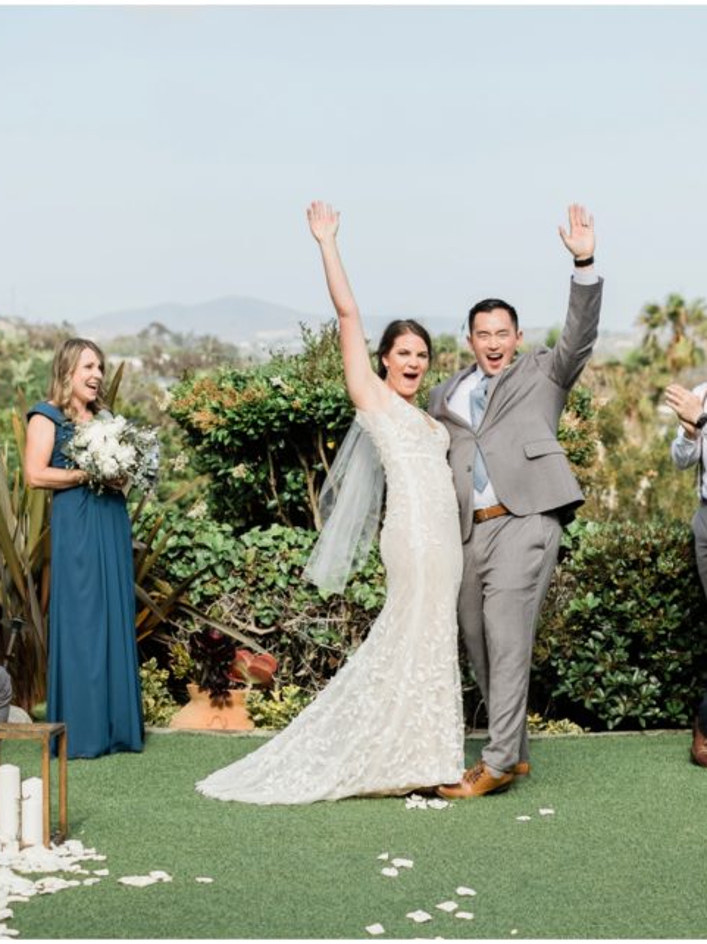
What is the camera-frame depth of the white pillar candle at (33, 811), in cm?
565.6
